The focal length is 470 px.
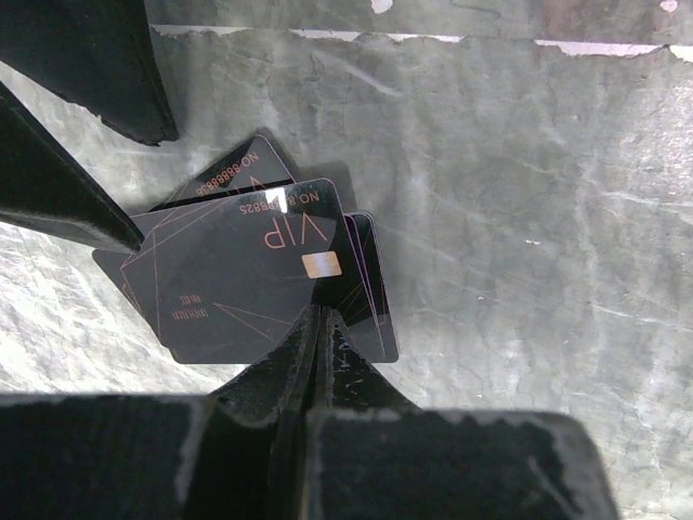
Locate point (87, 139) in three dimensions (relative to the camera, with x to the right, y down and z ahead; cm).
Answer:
(-8.3, -3.9, 14.8)

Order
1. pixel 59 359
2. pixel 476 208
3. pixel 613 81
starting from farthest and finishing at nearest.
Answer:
pixel 59 359 → pixel 476 208 → pixel 613 81

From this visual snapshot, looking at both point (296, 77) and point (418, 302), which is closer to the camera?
point (296, 77)

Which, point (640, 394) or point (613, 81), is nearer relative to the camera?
point (613, 81)

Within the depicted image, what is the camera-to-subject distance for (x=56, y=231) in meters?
0.11

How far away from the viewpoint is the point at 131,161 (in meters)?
0.15

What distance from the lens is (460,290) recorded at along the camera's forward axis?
0.458 feet

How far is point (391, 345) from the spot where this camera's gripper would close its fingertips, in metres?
0.02

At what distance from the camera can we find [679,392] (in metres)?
0.14

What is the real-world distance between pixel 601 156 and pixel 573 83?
0.062 ft

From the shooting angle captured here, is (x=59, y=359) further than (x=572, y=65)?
Yes

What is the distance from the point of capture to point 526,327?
0.460ft

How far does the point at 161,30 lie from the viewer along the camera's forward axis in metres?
0.13

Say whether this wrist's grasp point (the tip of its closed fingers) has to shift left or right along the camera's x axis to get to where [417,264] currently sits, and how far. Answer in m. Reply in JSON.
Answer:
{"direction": "right", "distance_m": 0.028}

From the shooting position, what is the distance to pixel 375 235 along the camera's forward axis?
0.453 ft

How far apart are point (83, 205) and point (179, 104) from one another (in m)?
0.05

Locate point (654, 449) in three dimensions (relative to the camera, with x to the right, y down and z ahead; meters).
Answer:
(0.099, 0.061, 0.149)

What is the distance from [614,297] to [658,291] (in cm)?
1.1

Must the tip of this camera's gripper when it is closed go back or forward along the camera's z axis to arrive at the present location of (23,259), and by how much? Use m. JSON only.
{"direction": "forward", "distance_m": 0.033}

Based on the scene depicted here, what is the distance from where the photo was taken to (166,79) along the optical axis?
0.13m

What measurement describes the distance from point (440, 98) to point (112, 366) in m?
0.17

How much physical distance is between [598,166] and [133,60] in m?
0.11

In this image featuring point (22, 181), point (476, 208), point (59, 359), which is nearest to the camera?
point (22, 181)

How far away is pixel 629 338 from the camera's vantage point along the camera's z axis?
133 mm

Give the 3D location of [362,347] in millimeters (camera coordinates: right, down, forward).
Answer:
(5, 29, 154)

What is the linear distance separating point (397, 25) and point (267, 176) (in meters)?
0.05

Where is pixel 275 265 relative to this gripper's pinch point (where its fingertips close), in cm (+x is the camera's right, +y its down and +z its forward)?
(-1.5, -1.6, -0.2)
